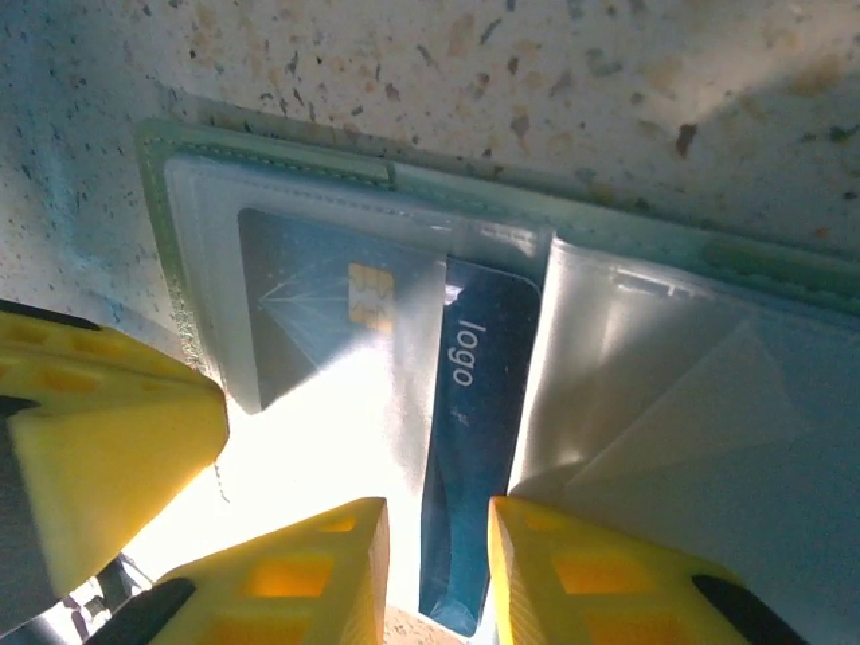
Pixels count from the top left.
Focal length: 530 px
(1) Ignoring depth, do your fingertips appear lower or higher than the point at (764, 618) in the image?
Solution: higher
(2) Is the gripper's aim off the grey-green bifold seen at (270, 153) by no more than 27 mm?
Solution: nope
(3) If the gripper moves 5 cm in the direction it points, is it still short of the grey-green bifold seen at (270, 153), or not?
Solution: nope
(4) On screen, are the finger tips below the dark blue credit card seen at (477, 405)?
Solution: yep
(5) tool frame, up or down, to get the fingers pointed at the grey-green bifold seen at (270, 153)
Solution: up
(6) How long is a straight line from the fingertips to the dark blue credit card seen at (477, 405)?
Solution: 0.9 in
